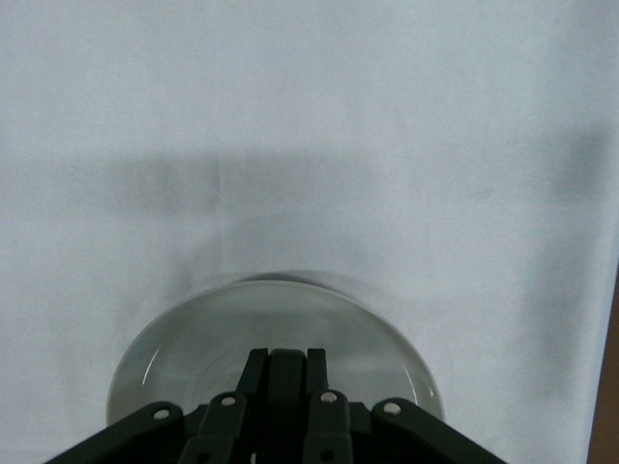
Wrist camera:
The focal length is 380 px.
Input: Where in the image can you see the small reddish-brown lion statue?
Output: small reddish-brown lion statue not visible
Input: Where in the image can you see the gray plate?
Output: 204,333
